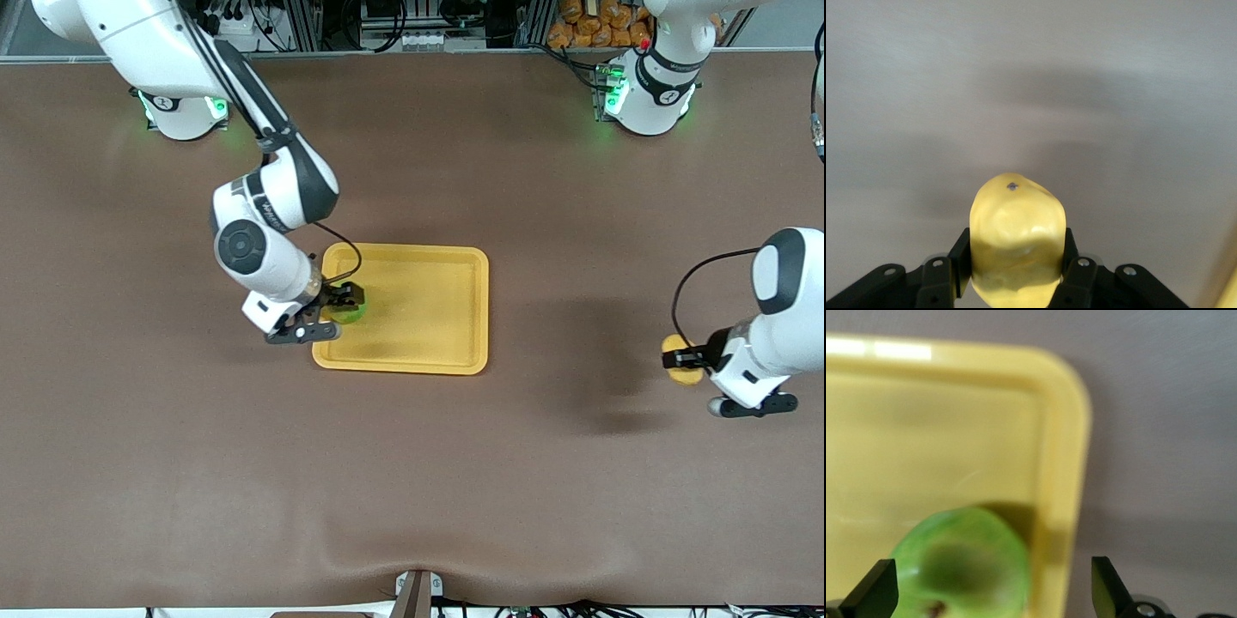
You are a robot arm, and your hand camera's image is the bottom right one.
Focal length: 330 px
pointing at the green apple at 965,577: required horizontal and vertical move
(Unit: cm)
1.4 cm to the left, then 0.4 cm down

